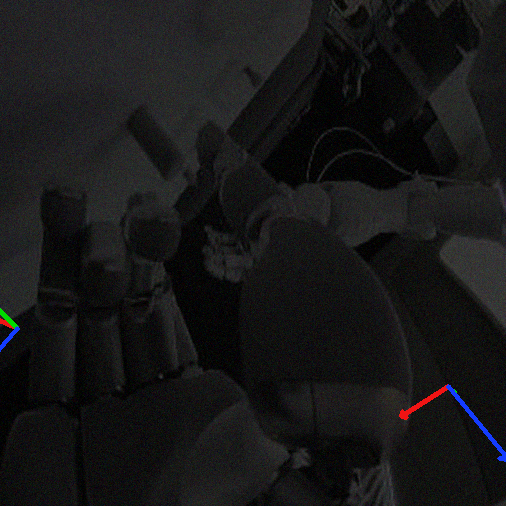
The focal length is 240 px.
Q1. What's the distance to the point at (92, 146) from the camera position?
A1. Approx. 107 mm

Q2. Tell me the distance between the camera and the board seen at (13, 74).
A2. Approx. 42 mm

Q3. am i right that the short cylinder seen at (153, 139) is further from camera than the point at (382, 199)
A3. No

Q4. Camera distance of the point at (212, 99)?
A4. Approx. 227 mm

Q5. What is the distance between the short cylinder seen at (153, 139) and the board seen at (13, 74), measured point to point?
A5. Approx. 80 mm

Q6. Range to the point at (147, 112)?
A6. Approx. 121 mm

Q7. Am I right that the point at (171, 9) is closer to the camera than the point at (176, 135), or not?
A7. Yes

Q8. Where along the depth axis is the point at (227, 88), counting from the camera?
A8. Approx. 227 mm

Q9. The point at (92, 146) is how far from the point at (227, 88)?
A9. Approx. 163 mm

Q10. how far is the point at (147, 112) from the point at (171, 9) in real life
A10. Approx. 49 mm

